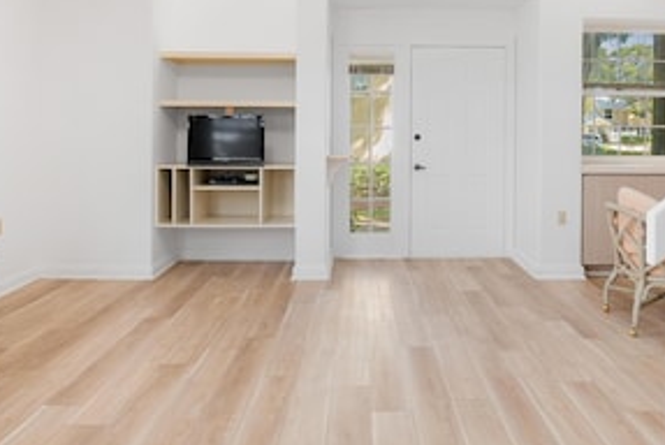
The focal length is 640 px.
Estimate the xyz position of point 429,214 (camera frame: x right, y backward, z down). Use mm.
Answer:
(904, -5836, -98)

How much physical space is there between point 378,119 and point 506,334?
2602 millimetres

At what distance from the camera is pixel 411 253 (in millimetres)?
5897

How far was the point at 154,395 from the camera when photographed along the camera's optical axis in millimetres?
3061

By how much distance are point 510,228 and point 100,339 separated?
3.57 metres

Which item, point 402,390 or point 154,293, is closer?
point 402,390

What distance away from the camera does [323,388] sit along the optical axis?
3099 mm

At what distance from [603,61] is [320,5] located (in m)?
2.59

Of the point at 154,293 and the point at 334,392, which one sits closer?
the point at 334,392

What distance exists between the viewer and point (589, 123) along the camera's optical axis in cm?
553

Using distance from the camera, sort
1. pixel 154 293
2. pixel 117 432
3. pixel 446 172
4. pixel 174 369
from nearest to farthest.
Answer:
pixel 117 432
pixel 174 369
pixel 154 293
pixel 446 172

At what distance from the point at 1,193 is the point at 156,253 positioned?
1224 mm

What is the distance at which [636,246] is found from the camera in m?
3.77

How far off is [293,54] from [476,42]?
170cm

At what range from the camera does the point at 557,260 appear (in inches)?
199

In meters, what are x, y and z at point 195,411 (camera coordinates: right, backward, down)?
(-0.56, -2.88, 0.77)

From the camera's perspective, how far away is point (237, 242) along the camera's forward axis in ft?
19.2

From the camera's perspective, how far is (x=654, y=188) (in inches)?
204

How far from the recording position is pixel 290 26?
548 centimetres

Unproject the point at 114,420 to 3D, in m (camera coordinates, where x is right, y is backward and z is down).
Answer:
(-0.87, -2.81, 0.78)

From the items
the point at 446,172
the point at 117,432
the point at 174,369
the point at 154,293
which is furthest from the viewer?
the point at 446,172

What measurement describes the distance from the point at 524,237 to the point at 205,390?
331cm

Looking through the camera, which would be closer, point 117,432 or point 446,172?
point 117,432
